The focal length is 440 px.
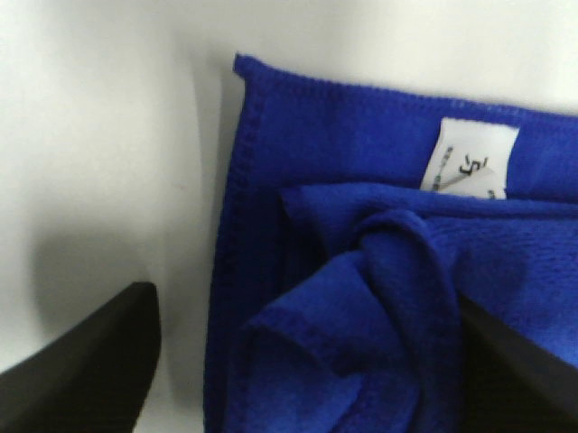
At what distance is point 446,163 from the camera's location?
0.424ft

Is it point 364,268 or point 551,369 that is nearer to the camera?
point 551,369

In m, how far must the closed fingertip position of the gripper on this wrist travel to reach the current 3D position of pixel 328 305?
0.03

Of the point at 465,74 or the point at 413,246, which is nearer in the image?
the point at 413,246

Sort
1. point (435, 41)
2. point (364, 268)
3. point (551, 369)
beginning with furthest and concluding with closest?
point (435, 41), point (364, 268), point (551, 369)

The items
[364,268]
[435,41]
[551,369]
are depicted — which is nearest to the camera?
[551,369]

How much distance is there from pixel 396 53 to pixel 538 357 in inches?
3.24

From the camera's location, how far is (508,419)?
0.08 m

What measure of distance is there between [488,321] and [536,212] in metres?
0.05

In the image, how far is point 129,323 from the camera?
9.9cm

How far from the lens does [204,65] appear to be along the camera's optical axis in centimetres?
11.5

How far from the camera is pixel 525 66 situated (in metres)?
0.13

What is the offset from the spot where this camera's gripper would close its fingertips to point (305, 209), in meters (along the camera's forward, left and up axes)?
(-0.007, -0.005, 0.028)

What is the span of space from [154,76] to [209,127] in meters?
0.02

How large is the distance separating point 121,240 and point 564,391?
4.03 inches

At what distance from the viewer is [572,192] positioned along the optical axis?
13.8cm

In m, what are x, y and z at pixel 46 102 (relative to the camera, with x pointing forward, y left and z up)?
(0.109, 0.059, 0.023)

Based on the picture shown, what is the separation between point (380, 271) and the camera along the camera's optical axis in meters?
0.10

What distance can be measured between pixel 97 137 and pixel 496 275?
0.11m

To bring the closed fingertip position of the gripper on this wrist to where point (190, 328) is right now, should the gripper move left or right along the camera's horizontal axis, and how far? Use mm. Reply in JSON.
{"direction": "left", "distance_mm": 28}

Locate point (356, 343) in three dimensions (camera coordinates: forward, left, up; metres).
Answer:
(0.088, -0.013, -0.029)

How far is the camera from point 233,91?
4.63 inches

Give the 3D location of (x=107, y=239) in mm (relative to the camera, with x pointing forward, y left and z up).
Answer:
(119, 48, -11)

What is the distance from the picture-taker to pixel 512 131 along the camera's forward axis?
0.13 metres

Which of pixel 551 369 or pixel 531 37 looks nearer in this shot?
pixel 551 369

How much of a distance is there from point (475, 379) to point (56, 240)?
0.10 metres

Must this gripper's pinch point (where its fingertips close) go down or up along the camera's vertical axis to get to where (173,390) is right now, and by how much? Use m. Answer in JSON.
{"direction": "down", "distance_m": 0.025}
